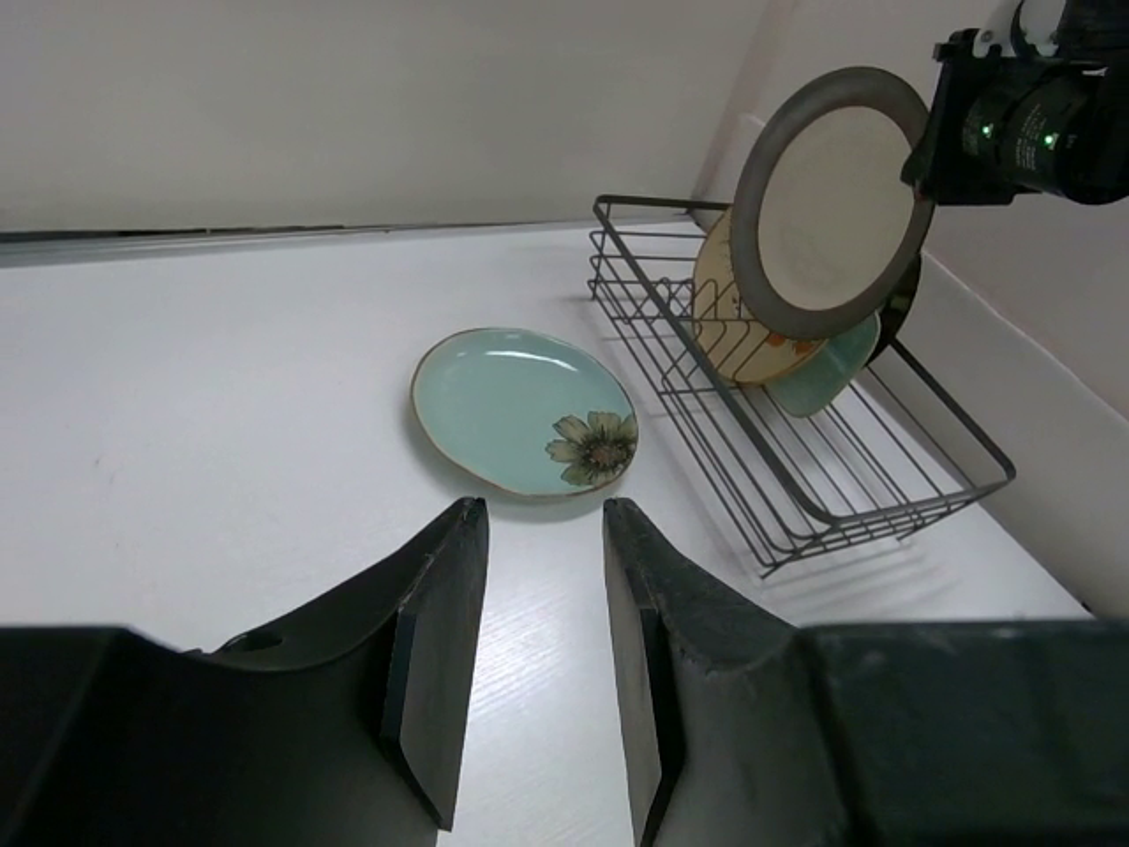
Query: Moving the pale-teal dish seen at (515, 404) toward the dish rack seen at (891, 459): is that a move to the left or to the right in this view?
1: right
2: left
Result: 1
Query: Does the pale-teal dish seen at (515, 404) measure narrower than 30 cm?
1: Yes
2: No
Result: 1
